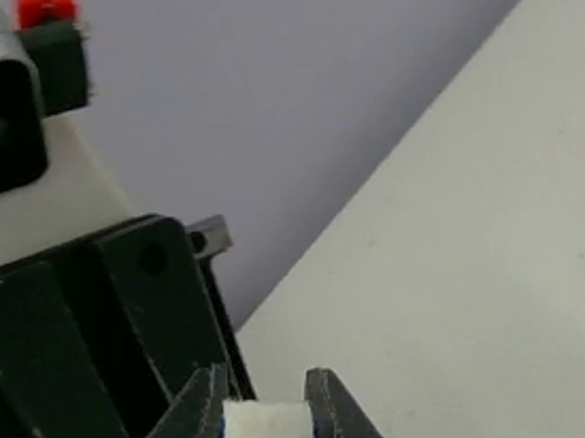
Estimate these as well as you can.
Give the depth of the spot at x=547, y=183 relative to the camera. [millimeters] About 592 millimeters
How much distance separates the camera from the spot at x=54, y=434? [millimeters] About 175 millimeters
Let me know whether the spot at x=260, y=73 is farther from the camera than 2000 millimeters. Nope
